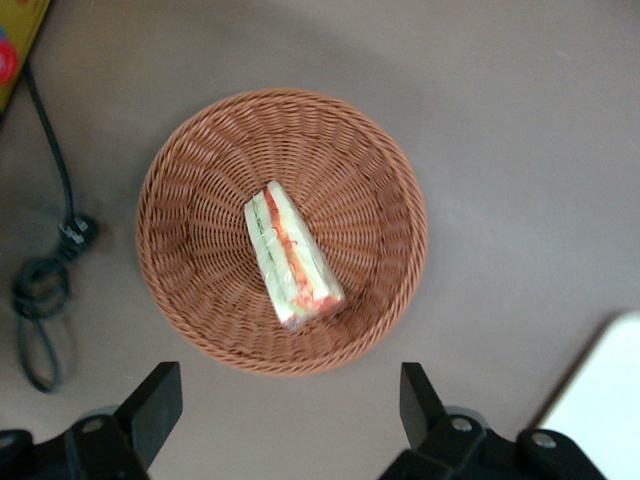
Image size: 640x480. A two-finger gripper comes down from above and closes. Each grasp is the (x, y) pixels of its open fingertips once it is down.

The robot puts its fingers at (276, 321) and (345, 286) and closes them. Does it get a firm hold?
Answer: Yes

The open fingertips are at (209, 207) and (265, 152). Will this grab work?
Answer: No

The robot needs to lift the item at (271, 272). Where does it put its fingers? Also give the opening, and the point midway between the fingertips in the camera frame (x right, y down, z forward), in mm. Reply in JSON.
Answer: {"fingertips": [[245, 286], [334, 246]], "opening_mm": 89, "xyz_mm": [-30, 19, 350]}

